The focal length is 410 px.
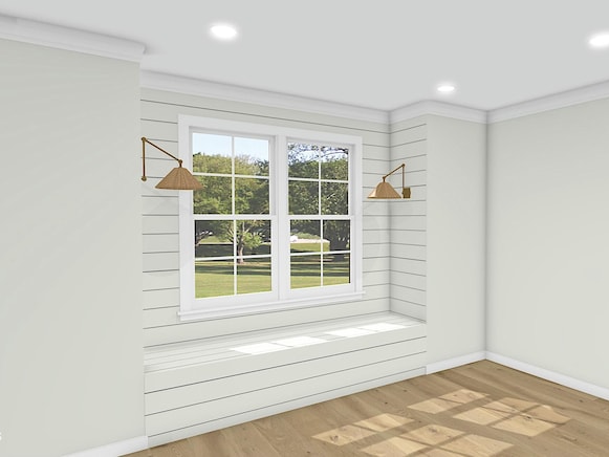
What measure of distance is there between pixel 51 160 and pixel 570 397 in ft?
14.2

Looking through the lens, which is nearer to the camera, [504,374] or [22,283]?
[22,283]

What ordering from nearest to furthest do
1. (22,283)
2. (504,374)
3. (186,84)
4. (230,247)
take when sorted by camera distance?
(22,283) → (186,84) → (504,374) → (230,247)

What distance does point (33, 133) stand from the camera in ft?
7.66

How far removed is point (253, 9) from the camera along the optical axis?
2.21 m

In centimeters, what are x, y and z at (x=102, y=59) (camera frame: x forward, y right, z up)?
(253, -125, 105)

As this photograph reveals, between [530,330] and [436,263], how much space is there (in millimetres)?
1112

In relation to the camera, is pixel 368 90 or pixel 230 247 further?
pixel 230 247

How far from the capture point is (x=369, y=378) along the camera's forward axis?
12.1ft

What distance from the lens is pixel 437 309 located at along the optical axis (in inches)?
162

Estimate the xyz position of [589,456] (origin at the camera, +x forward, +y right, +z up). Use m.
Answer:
(2.64, 1.84, -1.47)

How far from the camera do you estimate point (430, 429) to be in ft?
9.81

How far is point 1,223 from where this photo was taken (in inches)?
89.5

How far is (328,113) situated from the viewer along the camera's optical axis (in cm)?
401

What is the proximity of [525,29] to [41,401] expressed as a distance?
11.8 ft

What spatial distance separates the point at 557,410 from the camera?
3.27 metres

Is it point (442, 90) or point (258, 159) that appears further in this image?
point (258, 159)

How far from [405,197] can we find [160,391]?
2.80m

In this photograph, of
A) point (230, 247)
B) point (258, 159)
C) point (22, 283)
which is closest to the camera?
point (22, 283)

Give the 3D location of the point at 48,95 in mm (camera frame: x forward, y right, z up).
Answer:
(2375, -1492, 773)

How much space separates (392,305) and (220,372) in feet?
7.22

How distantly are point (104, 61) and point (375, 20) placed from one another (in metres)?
1.67

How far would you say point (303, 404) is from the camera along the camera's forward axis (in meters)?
3.34
